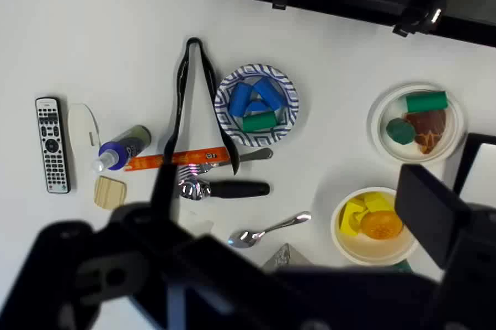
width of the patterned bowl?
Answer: Something like 0.149 m.
